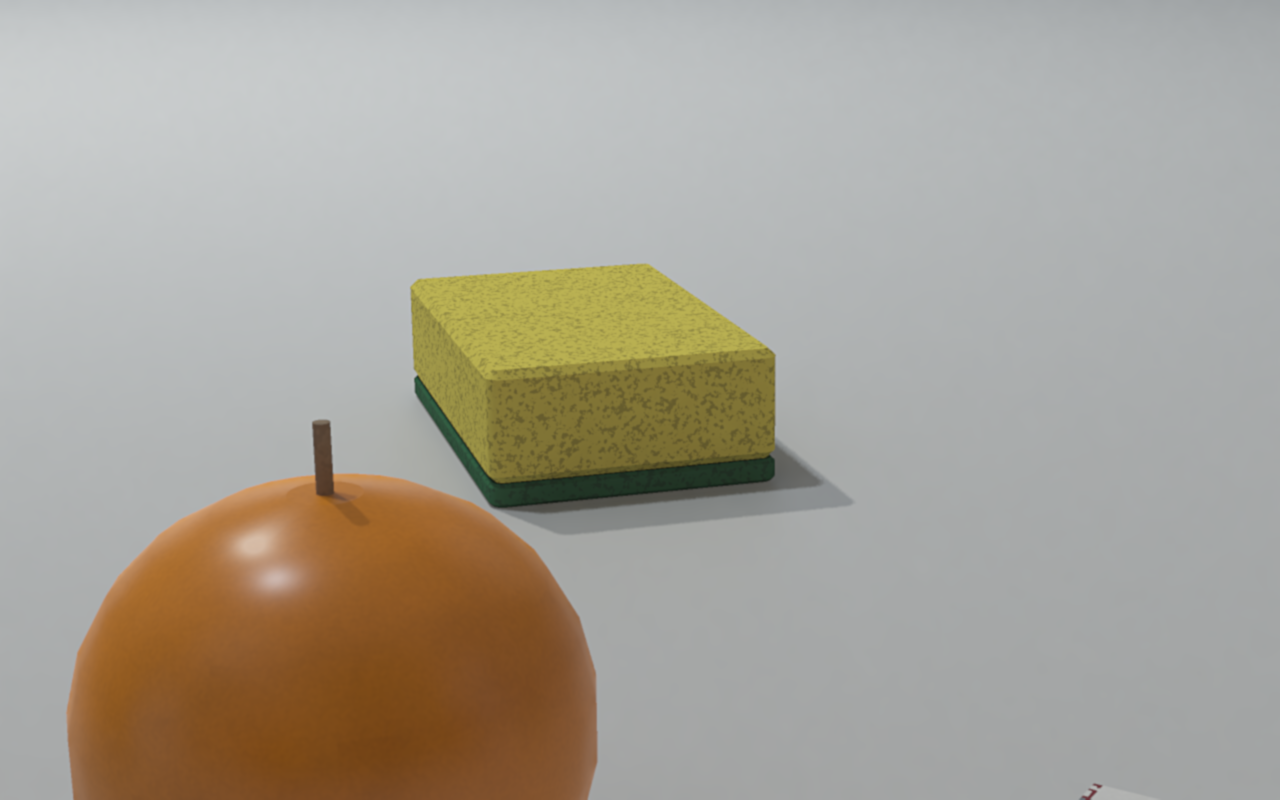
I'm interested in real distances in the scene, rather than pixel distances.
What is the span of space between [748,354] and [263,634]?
0.25 meters

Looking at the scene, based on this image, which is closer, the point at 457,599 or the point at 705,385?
the point at 457,599

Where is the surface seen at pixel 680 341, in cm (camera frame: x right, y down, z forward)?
(1.0, -1.4, 49.9)

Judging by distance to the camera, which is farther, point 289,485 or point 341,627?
point 289,485

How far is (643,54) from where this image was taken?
1.49m

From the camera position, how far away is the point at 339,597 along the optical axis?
0.838 feet

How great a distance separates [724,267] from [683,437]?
26.8 cm

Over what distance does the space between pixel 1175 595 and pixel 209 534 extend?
9.07 inches

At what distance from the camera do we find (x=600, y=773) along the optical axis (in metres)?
0.34

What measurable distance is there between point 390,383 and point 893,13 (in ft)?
4.26

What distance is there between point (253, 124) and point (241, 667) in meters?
0.93

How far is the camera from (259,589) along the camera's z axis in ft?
0.84

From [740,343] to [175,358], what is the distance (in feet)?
0.70

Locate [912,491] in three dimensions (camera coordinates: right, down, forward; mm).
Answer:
(66, 22, 491)

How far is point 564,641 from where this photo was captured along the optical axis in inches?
10.78

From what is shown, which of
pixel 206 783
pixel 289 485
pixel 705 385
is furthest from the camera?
pixel 705 385

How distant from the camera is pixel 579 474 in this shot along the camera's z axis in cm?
48.6

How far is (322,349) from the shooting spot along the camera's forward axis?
25.02 inches

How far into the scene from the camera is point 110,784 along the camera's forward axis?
10.18 inches

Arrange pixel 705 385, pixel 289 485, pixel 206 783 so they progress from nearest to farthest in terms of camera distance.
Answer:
pixel 206 783
pixel 289 485
pixel 705 385

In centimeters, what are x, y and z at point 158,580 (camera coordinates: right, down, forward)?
(-6.3, 2.4, 26.5)

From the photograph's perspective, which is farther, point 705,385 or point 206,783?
point 705,385

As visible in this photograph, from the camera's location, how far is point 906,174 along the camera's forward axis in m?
0.95
